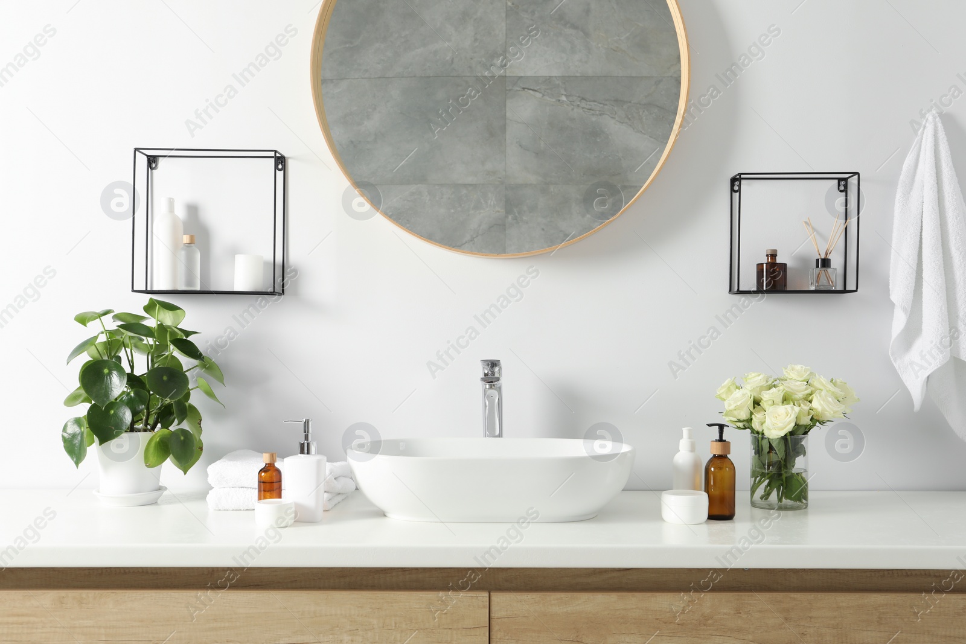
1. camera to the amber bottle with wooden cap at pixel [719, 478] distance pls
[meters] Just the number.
1.597
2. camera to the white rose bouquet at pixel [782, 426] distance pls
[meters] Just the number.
1.606
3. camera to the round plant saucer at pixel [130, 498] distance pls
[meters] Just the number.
1.702
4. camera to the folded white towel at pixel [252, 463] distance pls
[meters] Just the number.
1.688
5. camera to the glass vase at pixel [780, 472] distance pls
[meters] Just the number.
1.653
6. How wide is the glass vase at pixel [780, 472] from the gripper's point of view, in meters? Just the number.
0.106
